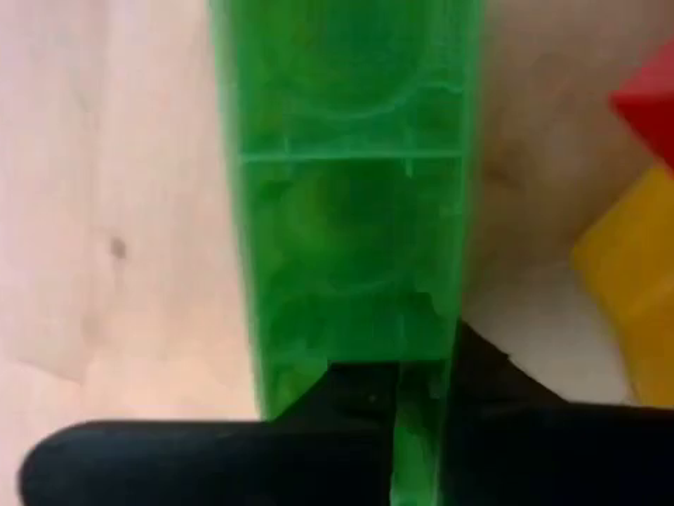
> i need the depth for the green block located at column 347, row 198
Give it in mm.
Maybe 74 mm.
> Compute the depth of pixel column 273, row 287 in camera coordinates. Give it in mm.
Somewhere near 80 mm.
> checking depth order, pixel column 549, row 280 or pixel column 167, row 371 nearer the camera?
Pixel column 549, row 280 is the nearer one.
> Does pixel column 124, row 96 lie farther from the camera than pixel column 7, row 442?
no
